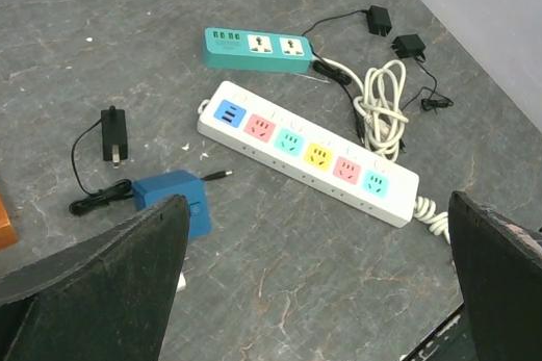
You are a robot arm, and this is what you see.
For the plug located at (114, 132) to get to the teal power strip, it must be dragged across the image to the right.
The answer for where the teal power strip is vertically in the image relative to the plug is up.
